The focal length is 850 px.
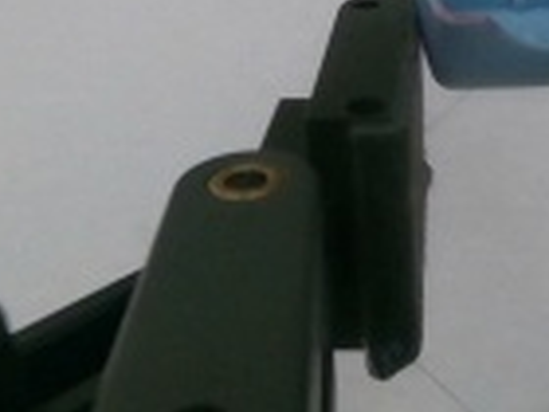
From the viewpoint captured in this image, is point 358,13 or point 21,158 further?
point 21,158

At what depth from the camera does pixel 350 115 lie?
81mm

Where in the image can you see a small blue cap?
(543,17)

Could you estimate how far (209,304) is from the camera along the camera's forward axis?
0.215 ft

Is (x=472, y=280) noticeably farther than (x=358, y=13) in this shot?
Yes

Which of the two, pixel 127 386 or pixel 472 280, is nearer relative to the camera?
pixel 127 386

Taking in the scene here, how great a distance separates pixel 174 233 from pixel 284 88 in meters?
0.138

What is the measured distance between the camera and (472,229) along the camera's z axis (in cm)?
17.2

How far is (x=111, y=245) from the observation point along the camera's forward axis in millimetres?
197

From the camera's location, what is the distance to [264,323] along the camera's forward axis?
0.063 metres

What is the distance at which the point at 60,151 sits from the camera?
8.53 inches

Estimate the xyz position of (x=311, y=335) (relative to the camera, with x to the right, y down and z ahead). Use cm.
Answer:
(0.3, 0.9, 6.2)

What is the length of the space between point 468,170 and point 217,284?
0.403ft

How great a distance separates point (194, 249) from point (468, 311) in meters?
0.102

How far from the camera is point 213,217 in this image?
75mm

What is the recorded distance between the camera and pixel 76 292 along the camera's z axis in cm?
19.3

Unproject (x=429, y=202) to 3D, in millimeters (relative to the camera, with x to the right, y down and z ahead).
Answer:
(33, -1, 179)

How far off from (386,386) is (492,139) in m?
0.059
